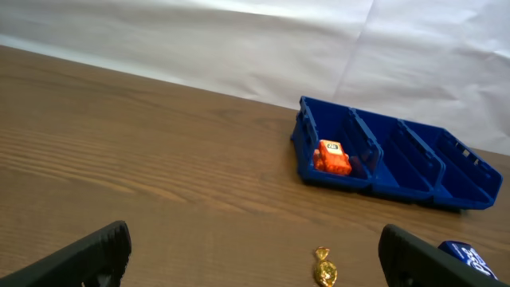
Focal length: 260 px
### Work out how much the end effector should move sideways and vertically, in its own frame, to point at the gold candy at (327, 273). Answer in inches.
Right 2.9 in, down 6.5 in

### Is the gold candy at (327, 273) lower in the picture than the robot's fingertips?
Yes

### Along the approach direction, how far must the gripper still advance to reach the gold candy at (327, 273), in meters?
0.112 m

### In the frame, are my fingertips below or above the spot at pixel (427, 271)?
Above

